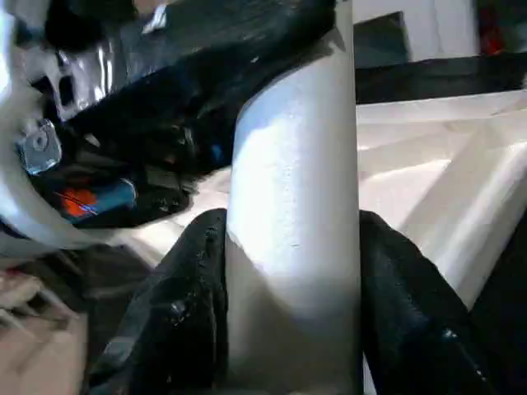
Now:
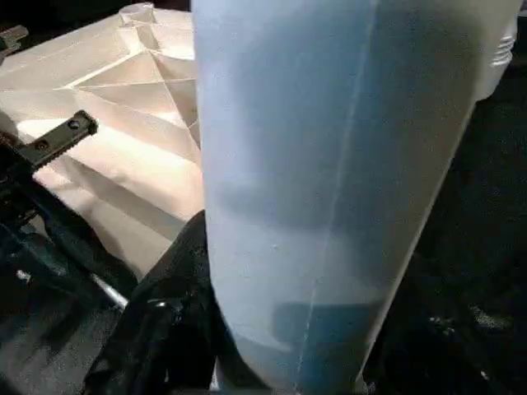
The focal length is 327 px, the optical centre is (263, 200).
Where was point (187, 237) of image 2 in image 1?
on the gripper
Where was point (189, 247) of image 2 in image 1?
on the gripper
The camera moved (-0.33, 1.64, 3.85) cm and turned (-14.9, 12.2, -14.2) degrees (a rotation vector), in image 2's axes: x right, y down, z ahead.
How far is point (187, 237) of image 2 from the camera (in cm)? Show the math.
Match in image 1: it moves with the camera, so can't triangulate
Estimated depth: about 7.9 cm
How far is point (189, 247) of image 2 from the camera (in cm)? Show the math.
Match in image 1: it moves with the camera, so can't triangulate
Estimated depth: about 7.7 cm
